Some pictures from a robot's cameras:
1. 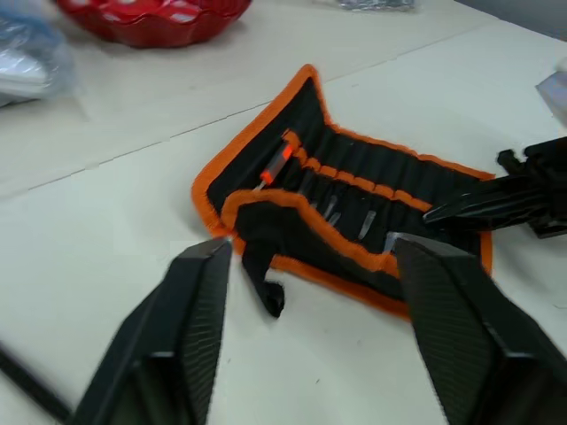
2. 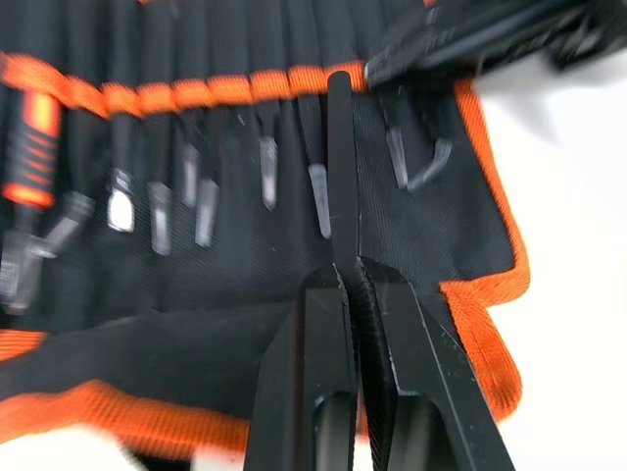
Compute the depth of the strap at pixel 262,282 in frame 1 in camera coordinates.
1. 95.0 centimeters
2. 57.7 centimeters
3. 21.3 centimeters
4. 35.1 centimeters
3. 21.3 centimeters

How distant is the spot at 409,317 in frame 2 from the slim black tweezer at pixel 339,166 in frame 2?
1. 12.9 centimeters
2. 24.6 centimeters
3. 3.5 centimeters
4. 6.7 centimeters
4. 6.7 centimeters

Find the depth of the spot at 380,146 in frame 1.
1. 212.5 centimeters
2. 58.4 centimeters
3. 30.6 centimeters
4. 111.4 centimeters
3. 30.6 centimeters

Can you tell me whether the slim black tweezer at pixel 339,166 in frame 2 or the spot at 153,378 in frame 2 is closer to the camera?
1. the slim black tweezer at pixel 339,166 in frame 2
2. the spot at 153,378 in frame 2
2. the spot at 153,378 in frame 2

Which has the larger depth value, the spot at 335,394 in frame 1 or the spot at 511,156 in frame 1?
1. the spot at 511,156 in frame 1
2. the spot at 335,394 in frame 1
1. the spot at 511,156 in frame 1

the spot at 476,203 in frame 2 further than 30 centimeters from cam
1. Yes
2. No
2. No

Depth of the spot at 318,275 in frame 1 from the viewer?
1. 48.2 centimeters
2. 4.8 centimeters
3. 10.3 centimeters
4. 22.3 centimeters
4. 22.3 centimeters

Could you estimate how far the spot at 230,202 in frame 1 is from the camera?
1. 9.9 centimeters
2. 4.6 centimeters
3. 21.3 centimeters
3. 21.3 centimeters

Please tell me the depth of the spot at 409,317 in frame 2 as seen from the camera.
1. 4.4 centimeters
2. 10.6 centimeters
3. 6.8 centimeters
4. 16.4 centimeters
3. 6.8 centimeters

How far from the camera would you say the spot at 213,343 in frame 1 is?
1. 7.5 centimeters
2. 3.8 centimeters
1. 7.5 centimeters

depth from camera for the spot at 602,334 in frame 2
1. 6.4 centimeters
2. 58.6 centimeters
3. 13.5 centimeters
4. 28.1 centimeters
3. 13.5 centimeters

